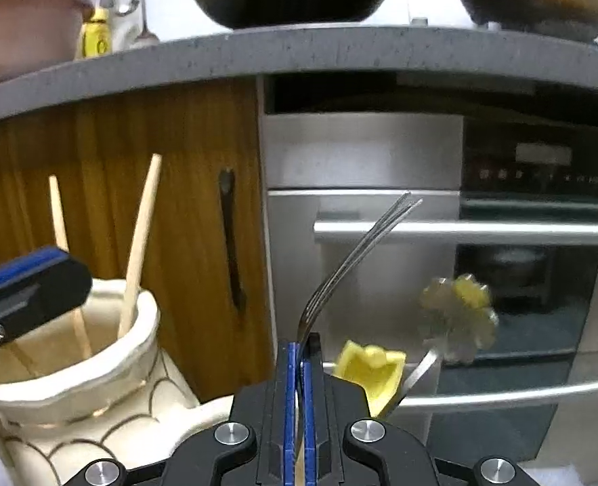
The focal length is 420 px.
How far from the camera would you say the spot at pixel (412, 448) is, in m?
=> 0.074m.
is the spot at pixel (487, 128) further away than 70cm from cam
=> No.
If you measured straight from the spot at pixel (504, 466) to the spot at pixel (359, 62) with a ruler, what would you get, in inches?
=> 13.7in.
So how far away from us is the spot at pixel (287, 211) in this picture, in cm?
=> 42.8cm.
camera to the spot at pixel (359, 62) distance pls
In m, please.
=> 0.346m.
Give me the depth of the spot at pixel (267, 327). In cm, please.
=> 47.5cm.
